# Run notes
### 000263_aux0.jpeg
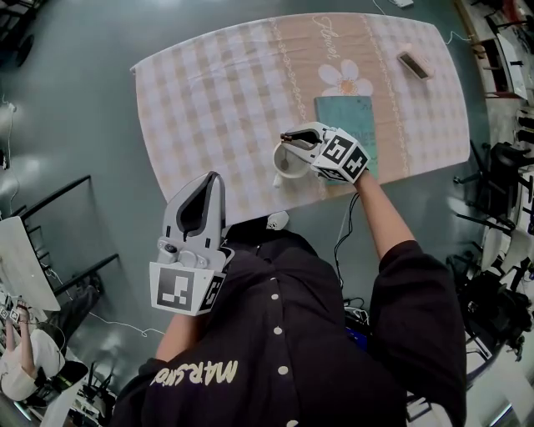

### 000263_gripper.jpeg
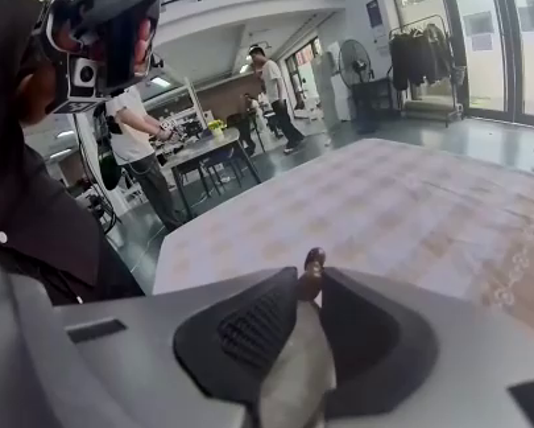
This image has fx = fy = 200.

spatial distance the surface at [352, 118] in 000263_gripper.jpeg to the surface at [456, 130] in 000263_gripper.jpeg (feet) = 7.3
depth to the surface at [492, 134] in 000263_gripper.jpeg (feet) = 4.0
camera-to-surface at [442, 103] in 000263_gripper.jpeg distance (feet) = 6.2
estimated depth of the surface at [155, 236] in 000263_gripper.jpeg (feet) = 8.7
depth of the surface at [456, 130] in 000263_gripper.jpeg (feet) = 5.3
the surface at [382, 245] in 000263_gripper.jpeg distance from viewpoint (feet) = 0.7
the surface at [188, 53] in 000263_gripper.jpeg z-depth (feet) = 12.2
